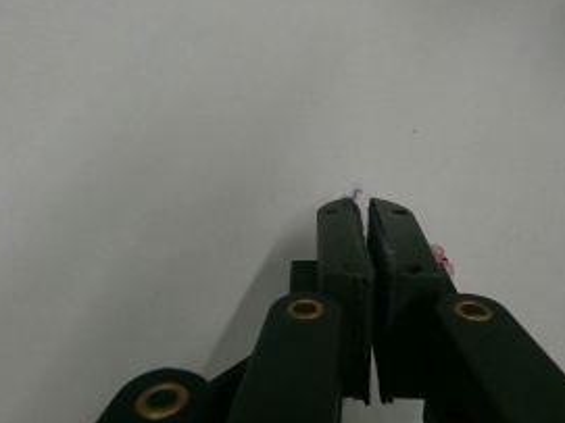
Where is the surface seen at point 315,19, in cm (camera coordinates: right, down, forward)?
(1.2, -6.6, 15.4)

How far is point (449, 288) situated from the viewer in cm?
7.7

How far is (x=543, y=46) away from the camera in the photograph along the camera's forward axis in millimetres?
151

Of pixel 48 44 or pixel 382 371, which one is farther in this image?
pixel 48 44

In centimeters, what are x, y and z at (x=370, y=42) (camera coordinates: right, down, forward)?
(3.0, -5.7, 15.0)

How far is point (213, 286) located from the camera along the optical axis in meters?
0.11

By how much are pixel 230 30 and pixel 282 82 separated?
28 mm

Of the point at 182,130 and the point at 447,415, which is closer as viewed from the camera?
the point at 447,415

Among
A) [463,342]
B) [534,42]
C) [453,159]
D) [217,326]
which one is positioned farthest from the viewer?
[534,42]

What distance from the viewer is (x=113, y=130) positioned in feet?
0.44

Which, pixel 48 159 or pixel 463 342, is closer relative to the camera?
pixel 463 342

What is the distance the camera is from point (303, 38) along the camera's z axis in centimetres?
15.0

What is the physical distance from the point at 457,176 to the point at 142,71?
0.10m

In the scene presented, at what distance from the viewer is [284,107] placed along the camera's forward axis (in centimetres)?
13.7

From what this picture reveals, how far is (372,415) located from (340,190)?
5.8cm

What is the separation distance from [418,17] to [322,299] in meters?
0.12

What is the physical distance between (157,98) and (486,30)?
0.12 m

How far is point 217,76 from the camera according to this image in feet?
0.47

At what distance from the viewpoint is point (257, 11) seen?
0.15m

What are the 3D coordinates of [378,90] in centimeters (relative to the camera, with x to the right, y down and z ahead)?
(3.1, -3.8, 14.1)

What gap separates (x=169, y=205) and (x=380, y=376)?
0.07 meters

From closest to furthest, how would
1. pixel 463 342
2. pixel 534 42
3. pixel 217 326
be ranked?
1. pixel 463 342
2. pixel 217 326
3. pixel 534 42

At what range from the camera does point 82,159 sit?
0.13 meters
